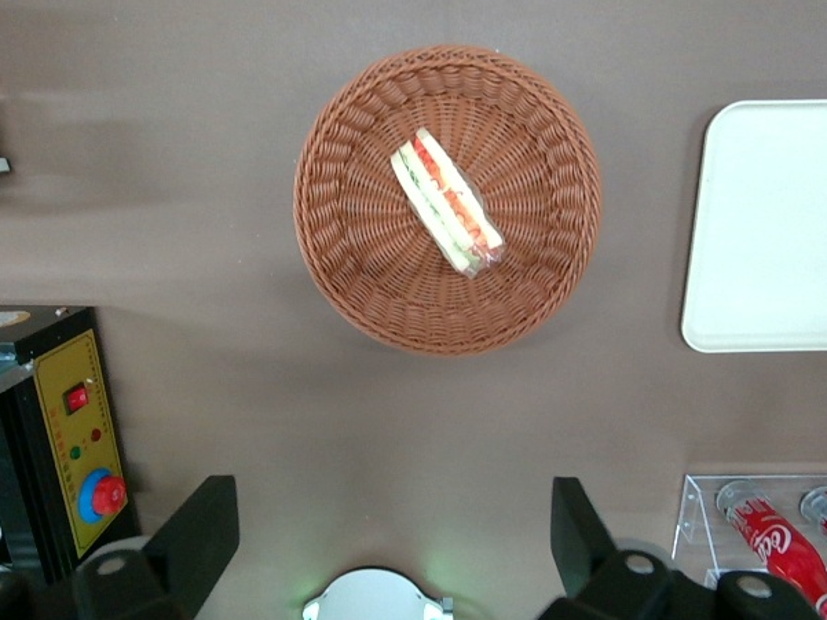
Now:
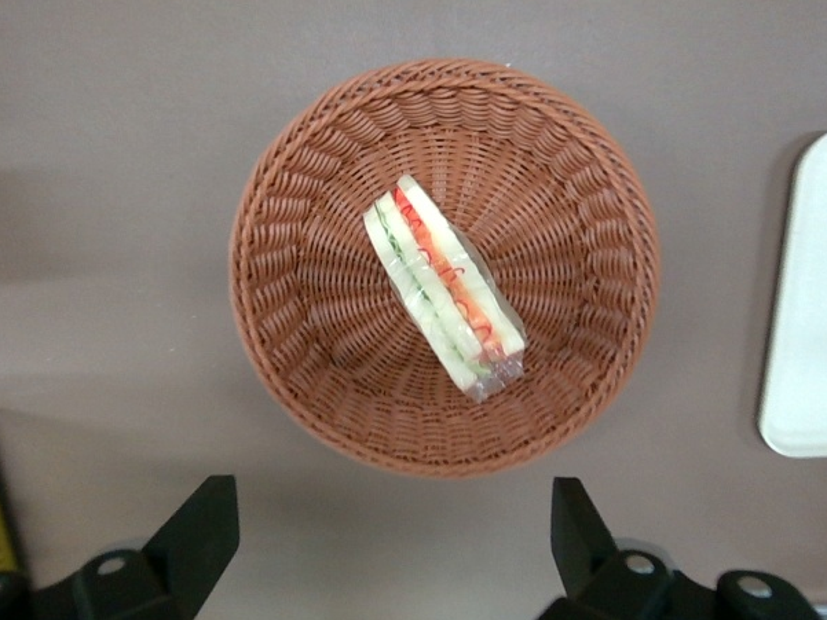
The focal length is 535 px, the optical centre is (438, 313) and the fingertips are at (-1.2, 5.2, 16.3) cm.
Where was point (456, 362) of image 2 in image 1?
[456, 252]
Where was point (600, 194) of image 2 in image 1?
[561, 145]
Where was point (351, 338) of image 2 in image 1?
[377, 253]
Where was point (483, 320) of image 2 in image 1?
[475, 225]
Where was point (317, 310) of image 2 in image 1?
[352, 230]
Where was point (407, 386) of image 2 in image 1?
[418, 291]
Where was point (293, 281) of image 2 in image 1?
[336, 207]
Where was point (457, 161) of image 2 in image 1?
[459, 120]
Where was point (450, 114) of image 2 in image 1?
[455, 85]
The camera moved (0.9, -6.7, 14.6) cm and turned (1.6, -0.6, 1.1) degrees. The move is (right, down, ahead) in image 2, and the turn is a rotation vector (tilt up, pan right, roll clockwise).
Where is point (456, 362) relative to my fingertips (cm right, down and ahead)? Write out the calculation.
Same point in image 1: (456, 252)
Lens distortion: small
With the camera's turn undone = (456, 252) rotated by (-1.6, 0.6, -1.1) degrees = (461, 267)
Disparity in y = 267 - 362 = -95 px
Pixels from centre = 267 - 313 = -46 px
Depth = (focal length · move down - pixels from centre · move ahead) / disparity = (535 · (-6.7) - (-46) · 14.6) / (-95) = (-3584.5 - (-671.6)) / (-95) = -2912.9 / (-95) = 30.7 cm
Right of the camera = (x - centre x) · depth / focal length = (456 - 438) · 30.7 / 535 = 1.0 cm
Down from the camera = (y - centre y) · depth / focal length = (362 - 313) · 30.7 / 535 = 2.8 cm
From the fingertips = (right, down, depth) - fingertips = (1.0, 2.8, 30.7) - (-1.2, 5.2, 16.3) = (2.2, -2.4, 14.4) cm
Would the fingertips close on that exact spot? no
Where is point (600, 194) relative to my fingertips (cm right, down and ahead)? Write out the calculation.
Same point in image 1: (561, 145)
Lens distortion: small
With the camera's turn undone = (561, 145) rotated by (-1.6, 0.6, -1.1) degrees = (563, 159)
Disparity in x = 563 - 600 = -37 px
Pixels from centre = 563 - 438 = 125 px
Depth = (focal length · move right - pixels from centre · move ahead) / disparity = (535 · 0.9 - 125 · 14.6) / (-37) = (481.5 - 1825) / (-37) = -1343.5 / (-37) = 36.3 cm
Right of the camera = (x - centre x) · depth / focal length = (600 - 438) · 36.3 / 535 = 11.0 cm
Down from the camera = (y - centre y) · depth / focal length = (194 - 313) · 36.3 / 535 = -8.1 cm
From the fingertips = (right, down, depth) - fingertips = (11.0, -8.1, 36.3) - (-1.2, 5.2, 16.3) = (12.2, -13.3, 20.0) cm
Would the fingertips close on that exact spot? no
